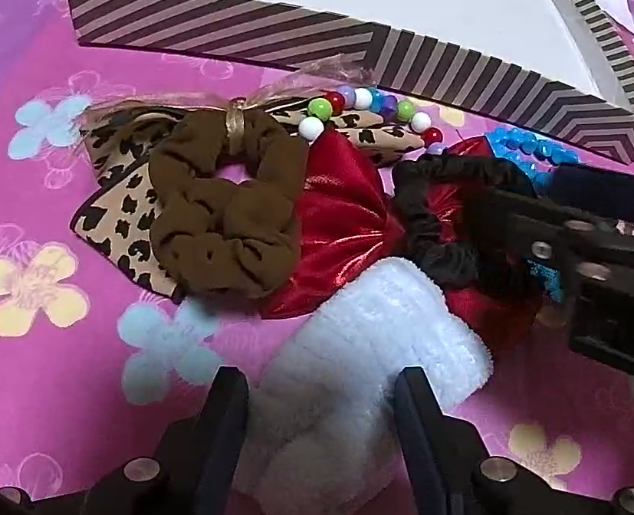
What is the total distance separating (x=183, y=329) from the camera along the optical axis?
0.491 ft

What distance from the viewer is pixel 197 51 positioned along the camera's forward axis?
0.684 feet

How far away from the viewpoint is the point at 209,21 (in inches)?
7.54

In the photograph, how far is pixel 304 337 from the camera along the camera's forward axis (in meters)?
0.125

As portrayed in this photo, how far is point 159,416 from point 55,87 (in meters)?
0.158

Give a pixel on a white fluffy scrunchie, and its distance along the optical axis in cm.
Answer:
(362, 343), 12.3 cm

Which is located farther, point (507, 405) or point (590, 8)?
point (590, 8)

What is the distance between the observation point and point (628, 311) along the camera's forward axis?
0.082m

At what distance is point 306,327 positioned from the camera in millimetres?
127

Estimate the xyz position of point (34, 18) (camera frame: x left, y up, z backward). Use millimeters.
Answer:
(163, 137, -209)

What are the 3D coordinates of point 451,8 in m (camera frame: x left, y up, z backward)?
(-0.092, 0.171, -0.282)

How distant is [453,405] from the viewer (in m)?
0.131

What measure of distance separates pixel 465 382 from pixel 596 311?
0.051 metres

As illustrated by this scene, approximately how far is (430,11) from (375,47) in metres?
0.109

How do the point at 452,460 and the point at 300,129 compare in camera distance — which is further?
the point at 300,129

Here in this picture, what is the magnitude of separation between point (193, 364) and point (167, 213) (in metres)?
0.049

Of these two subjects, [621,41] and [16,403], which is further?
[621,41]

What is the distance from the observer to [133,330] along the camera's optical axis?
0.146 m
